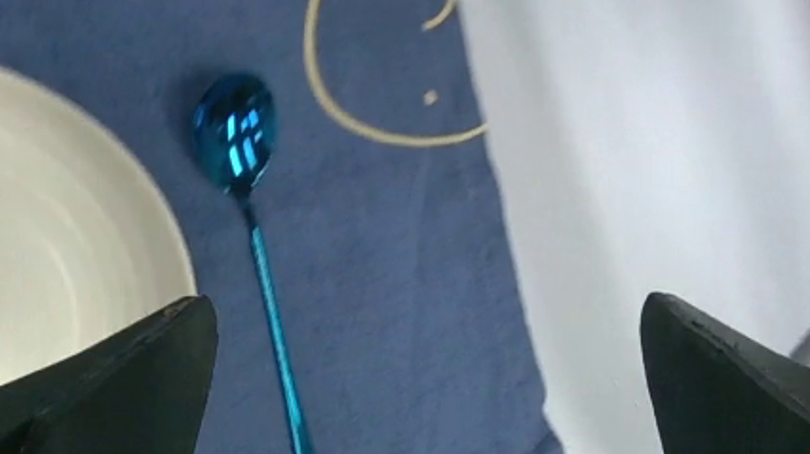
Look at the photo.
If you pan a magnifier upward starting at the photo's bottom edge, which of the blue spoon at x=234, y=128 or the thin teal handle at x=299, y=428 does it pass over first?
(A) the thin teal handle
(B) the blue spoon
A
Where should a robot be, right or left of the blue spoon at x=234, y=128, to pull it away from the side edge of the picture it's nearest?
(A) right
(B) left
A
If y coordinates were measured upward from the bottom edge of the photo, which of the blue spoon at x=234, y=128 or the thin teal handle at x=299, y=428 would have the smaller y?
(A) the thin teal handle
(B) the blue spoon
A
